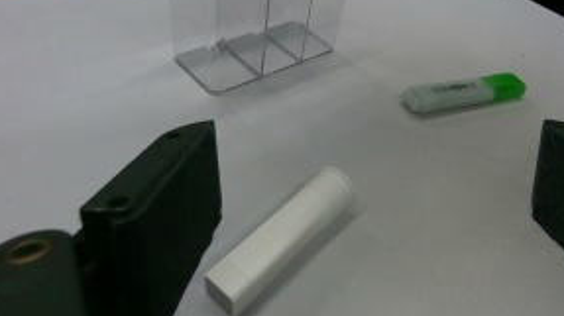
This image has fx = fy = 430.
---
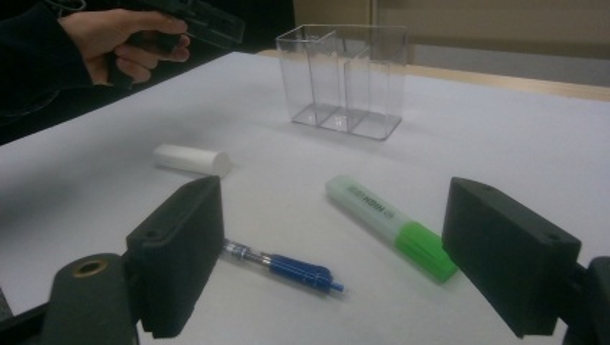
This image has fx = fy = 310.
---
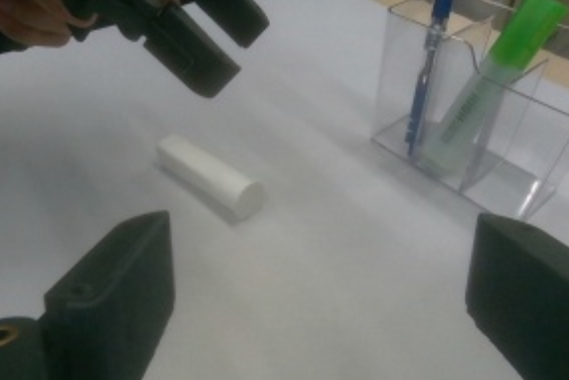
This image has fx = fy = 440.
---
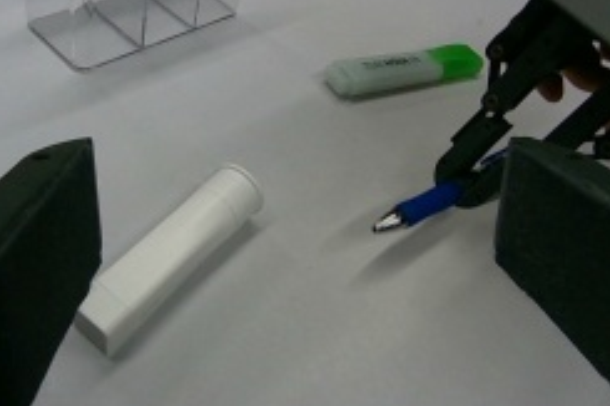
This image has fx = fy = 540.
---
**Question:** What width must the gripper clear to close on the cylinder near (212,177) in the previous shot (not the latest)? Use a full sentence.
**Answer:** The width across the cylinder near (212,177) in the previous shot (not the latest) works out to 0.023m.

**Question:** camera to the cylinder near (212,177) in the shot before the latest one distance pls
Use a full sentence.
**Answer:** The cylinder near (212,177) in the shot before the latest one appears at a camera distance of 0.286m.

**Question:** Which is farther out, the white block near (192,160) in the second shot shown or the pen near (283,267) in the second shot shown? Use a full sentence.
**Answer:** Of the white block near (192,160) in the second shot shown and the pen near (283,267) in the second shot shown, the more distant from the viewpoint is the white block.

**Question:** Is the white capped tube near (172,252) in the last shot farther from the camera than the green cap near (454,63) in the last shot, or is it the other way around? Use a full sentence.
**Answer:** Of the white capped tube near (172,252) in the last shot and the green cap near (454,63) in the last shot, the one sitting further away is the green cap.

